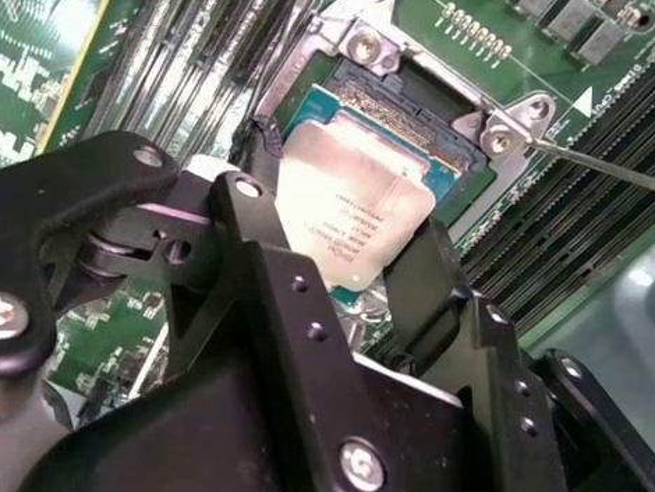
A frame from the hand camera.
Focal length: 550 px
Identify the one closer to the camera: the spot at pixel (x=629, y=273) or the spot at pixel (x=43, y=251). spot at pixel (x=43, y=251)
Give the 3D distance separating the spot at pixel (x=190, y=442) and the spot at pixel (x=418, y=225). (in m) Leave out the unit. 0.11
Who's closer to the camera, the spot at pixel (x=190, y=442) or the spot at pixel (x=245, y=105)? spot at pixel (x=190, y=442)
camera to the spot at pixel (x=507, y=169) distance pls
(in m) Leave out the unit. 0.17
What's the depth of the spot at pixel (x=418, y=225) in this frame? (in m) Leave out the unit. 0.16
What is the direct line distance between the spot at pixel (x=43, y=251) and the spot at pixel (x=245, y=105)? (in m) Leave out the unit. 0.09
Does the spot at pixel (x=229, y=121) fall at a range of less than 0.3 meters from the camera? Yes.
